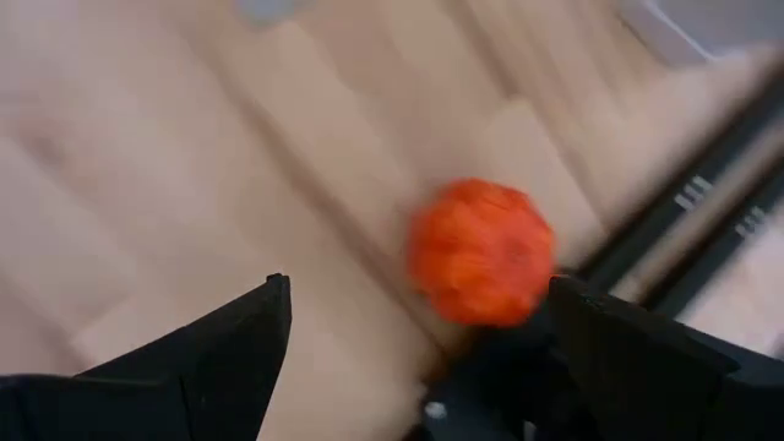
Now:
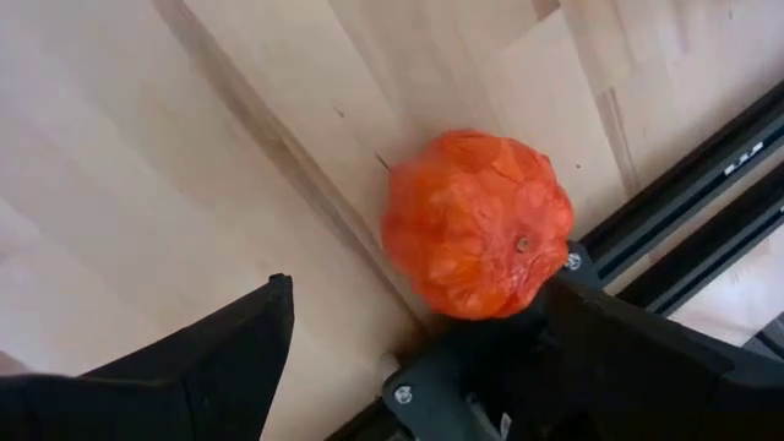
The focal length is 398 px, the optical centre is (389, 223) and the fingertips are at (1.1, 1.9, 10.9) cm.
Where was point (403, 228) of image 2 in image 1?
[422, 253]
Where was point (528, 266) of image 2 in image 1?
[523, 273]
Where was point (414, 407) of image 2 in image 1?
[446, 423]
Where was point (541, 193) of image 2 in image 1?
[524, 216]
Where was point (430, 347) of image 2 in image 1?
[453, 369]
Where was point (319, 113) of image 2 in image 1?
[355, 179]
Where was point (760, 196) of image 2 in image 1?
[717, 224]
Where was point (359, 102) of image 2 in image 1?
[383, 171]
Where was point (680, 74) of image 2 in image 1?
[626, 132]
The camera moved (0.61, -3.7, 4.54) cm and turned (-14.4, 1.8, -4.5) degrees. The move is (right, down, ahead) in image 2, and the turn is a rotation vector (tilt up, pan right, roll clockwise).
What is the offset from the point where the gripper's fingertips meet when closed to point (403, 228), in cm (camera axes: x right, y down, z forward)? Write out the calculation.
Same point in image 1: (422, 253)
Lens distortion: small
Corrected for the turn = (422, 253) rotated by (14.4, -1.8, 4.5) degrees = (411, 154)
Disparity in y = 154 - 228 = -74 px
Pixels from centre = 154 - 223 = -69 px
Depth = (focal length * move down - pixels from centre * move ahead) / disparity = (398 * (-3.7) - (-69) * 4.54) / (-74) = (-1472.6 - (-313.26)) / (-74) = -1159.34 / (-74) = 15.7 cm
Right of the camera = (x - centre x) * depth / focal length = (403 - 389) * 15.7 / 398 = 0.6 cm
Down from the camera = (y - centre y) * depth / focal length = (228 - 223) * 15.7 / 398 = 0.2 cm
From the fingertips = (right, down, depth) - fingertips = (0.6, 0.2, 15.7) - (1.1, 1.9, 10.9) = (-0.5, -1.7, 4.8) cm
Is that point where the fingertips would close? no
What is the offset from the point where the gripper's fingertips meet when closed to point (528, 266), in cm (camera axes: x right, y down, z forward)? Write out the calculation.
Same point in image 1: (523, 273)
Lens distortion: small
Corrected for the turn = (523, 273) rotated by (14.4, -1.8, 4.5) degrees = (508, 182)
Disparity in y = 182 - 266 = -84 px
Pixels from centre = 182 - 223 = -41 px
Depth = (focal length * move down - pixels from centre * move ahead) / disparity = (398 * (-3.7) - (-41) * 4.54) / (-84) = (-1472.6 - (-186.14)) / (-84) = -1286.46 / (-84) = 15.3 cm
Right of the camera = (x - centre x) * depth / focal length = (528 - 389) * 15.3 / 398 = 5.3 cm
Down from the camera = (y - centre y) * depth / focal length = (266 - 223) * 15.3 / 398 = 1.7 cm
From the fingertips = (right, down, depth) - fingertips = (5.3, 1.7, 15.3) - (1.1, 1.9, 10.9) = (4.2, -0.2, 4.4) cm
Is that point where the fingertips would close? no
